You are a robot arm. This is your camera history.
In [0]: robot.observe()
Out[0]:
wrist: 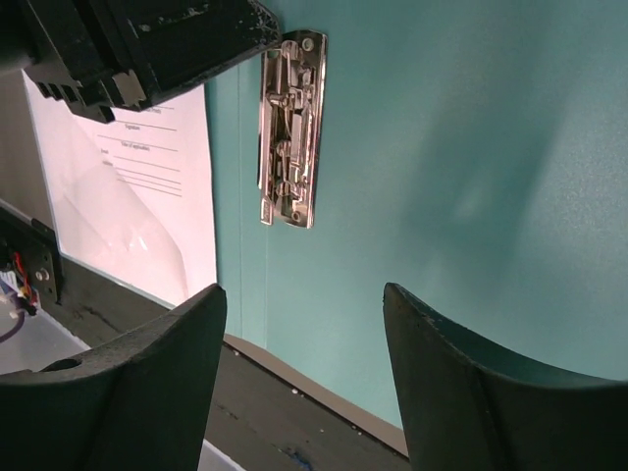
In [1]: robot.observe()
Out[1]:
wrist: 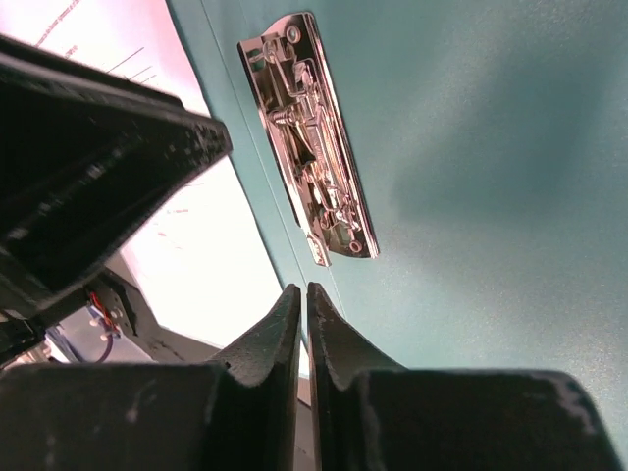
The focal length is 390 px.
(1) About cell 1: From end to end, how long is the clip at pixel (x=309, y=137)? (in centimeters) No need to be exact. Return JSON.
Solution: {"estimate_cm": 10}
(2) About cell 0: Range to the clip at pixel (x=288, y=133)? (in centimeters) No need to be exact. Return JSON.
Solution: {"estimate_cm": 21}
